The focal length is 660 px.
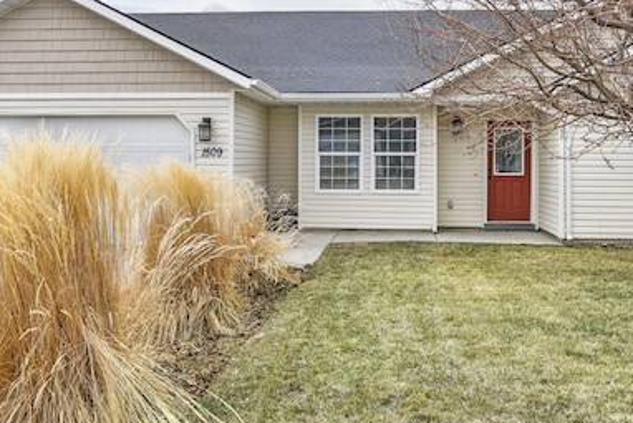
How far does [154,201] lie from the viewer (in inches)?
207

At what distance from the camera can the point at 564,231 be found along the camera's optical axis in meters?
11.1

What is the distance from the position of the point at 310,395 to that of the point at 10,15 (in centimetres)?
945

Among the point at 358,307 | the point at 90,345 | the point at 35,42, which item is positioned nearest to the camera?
the point at 90,345

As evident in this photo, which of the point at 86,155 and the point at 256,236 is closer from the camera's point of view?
the point at 86,155

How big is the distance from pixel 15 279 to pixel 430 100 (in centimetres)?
543

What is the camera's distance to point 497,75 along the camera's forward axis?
748 cm

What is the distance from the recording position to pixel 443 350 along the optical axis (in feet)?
16.0

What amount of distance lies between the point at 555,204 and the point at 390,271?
4571 millimetres

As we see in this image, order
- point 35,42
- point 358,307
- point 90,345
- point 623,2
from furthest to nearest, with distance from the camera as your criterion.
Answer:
point 35,42, point 358,307, point 623,2, point 90,345

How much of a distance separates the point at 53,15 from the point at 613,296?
364 inches

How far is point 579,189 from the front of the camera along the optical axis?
36.2 feet

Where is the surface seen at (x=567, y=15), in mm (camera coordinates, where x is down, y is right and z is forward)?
(-1784, 2292, 5869)

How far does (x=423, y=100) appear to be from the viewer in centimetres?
835

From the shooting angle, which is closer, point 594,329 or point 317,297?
point 594,329

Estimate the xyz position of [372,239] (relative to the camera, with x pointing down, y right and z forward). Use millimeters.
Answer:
(473, 959, 11417)

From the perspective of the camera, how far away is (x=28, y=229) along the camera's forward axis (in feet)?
10.6

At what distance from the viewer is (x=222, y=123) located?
35.0 feet

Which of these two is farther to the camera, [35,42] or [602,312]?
[35,42]

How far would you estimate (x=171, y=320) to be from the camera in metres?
5.20

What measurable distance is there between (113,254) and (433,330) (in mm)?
2851

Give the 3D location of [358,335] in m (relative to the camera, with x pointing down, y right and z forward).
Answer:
(0.97, 0.34, 5.30)

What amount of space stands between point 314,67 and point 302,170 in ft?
7.09
